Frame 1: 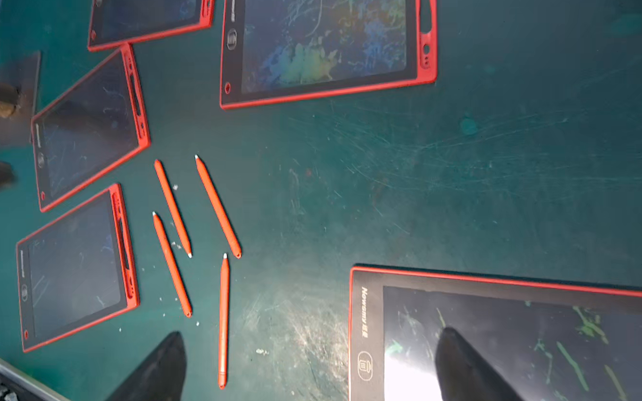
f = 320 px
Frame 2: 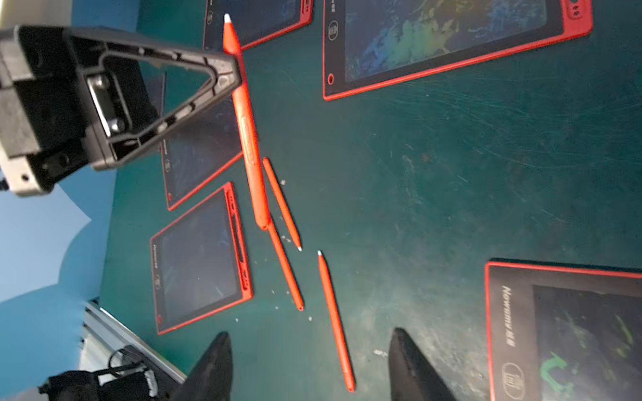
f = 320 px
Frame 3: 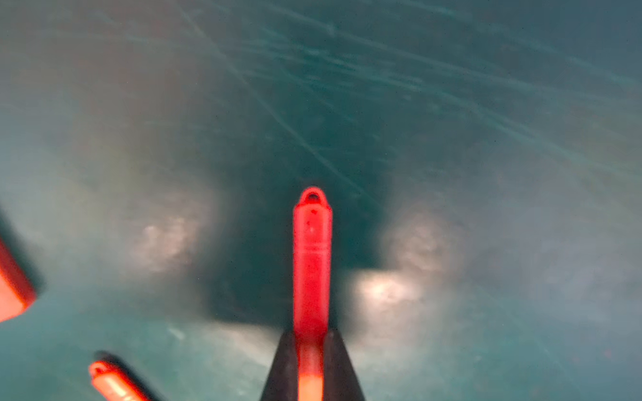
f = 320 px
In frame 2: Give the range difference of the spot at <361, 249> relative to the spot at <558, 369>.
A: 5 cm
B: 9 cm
B
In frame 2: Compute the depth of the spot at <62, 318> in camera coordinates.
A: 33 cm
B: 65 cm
B
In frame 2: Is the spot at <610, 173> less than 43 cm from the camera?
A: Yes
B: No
A
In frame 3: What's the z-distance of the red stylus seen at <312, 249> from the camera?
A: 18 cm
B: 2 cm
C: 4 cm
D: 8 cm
D
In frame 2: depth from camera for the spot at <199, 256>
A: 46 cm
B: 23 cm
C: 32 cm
A
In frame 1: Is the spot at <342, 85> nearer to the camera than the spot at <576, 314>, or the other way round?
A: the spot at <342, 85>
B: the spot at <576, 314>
B
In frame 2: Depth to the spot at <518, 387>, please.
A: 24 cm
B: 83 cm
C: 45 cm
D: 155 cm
A
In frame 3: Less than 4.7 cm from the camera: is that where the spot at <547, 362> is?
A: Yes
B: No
B
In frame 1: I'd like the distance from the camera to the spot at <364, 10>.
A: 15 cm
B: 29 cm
B
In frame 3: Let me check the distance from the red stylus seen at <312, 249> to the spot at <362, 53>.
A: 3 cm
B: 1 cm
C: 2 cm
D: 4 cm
D
